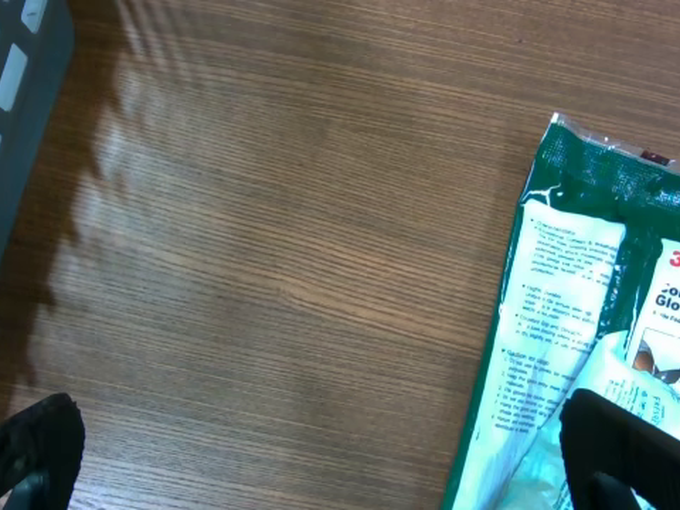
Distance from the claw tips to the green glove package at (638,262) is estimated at 21 cm.
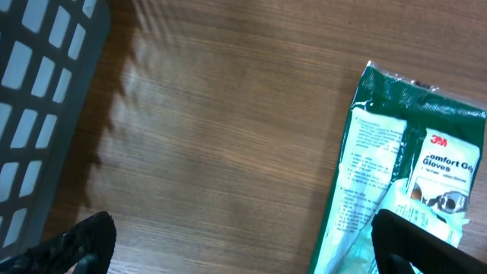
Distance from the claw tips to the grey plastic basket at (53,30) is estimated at 18 cm.
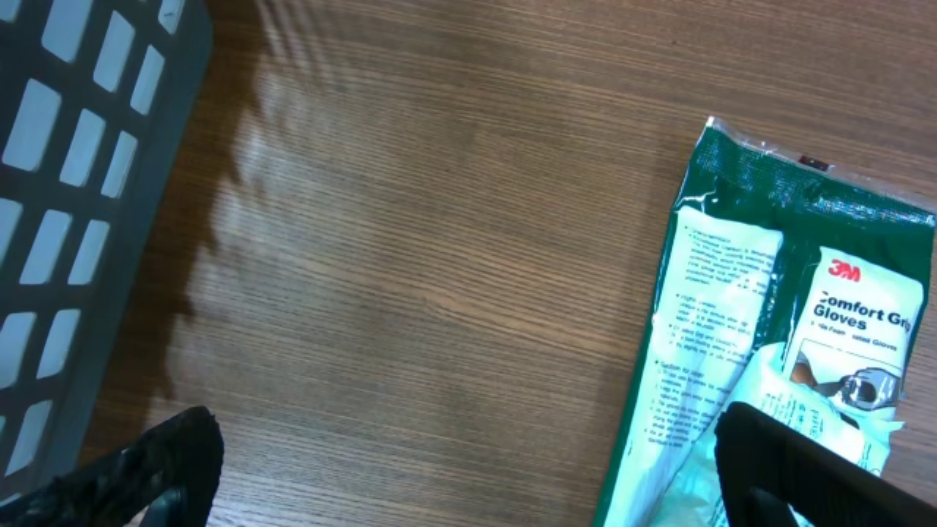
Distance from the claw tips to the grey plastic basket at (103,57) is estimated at 18 cm.
